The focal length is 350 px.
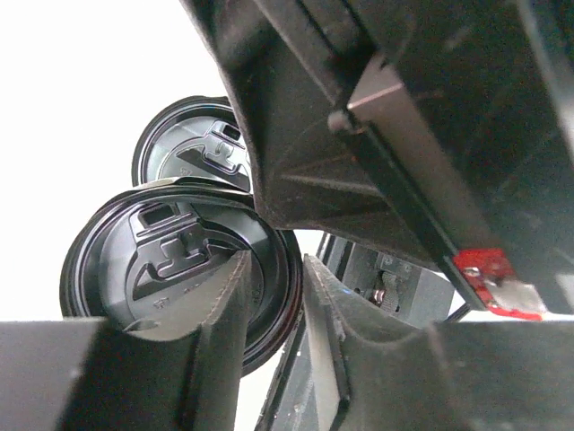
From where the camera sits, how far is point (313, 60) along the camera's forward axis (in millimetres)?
47

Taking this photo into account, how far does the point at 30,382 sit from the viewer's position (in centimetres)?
3.0

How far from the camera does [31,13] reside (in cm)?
18.7

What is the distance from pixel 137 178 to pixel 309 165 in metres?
0.14

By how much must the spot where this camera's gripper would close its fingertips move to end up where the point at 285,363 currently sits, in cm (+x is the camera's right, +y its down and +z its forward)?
(0.5, 8.0, 8.8)

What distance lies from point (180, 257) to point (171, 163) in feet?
0.26

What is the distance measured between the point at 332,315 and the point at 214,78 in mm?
192

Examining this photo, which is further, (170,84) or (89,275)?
(170,84)

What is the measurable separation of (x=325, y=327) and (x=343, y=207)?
3.8 cm

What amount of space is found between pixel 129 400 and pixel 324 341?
3.5cm

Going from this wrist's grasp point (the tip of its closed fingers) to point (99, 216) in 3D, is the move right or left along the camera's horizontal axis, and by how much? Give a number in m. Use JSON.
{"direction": "left", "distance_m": 0.067}

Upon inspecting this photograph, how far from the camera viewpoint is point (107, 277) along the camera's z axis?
0.459 feet

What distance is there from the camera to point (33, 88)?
186mm

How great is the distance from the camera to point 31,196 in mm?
183

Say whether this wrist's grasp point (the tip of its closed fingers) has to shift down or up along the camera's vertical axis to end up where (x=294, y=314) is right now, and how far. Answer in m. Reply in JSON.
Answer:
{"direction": "down", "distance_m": 0.023}

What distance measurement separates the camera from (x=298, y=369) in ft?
0.79

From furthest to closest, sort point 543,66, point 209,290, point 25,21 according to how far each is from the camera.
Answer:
point 25,21 → point 209,290 → point 543,66

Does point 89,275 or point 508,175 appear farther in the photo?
point 89,275

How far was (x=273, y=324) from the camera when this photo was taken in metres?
0.15

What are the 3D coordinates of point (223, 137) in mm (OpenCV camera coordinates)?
(-35, -50, 219)

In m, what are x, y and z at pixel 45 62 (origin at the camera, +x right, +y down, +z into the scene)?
(-0.127, -0.085, 0.188)

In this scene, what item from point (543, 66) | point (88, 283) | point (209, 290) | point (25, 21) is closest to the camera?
point (543, 66)

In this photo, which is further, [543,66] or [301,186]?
[301,186]

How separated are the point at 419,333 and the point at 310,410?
2.40 inches

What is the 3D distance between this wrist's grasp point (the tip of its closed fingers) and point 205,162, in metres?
0.09

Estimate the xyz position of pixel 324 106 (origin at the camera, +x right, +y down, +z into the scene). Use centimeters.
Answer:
(0.9, -2.2, 7.0)

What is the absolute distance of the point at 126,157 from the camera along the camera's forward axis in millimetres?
203
